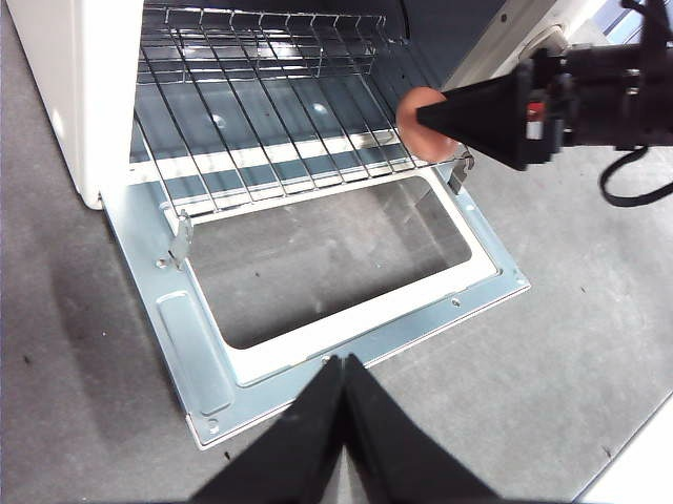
Q: What's the spatial distance between the door at pixel (347, 342) and the egg at pixel (416, 105)?
A: 180 millimeters.
Q: Tell me which of the spot at pixel (47, 462) and the egg at pixel (416, 105) sits nearer to the lens.
A: The spot at pixel (47, 462).
Q: Which of the two, the spot at pixel (247, 286) or the spot at pixel (604, 63), is further from the camera?
A: The spot at pixel (247, 286).
Q: Depth to the door at pixel (347, 342), please.
A: 344 millimeters.
Q: Can you tell if the spot at pixel (473, 321) is closer to the camera than the spot at pixel (322, 335)? True or false?
A: False.
Q: From where the camera sits, does the spot at pixel (640, 336) lie nearer than the spot at pixel (497, 109)? True or false?
A: False.
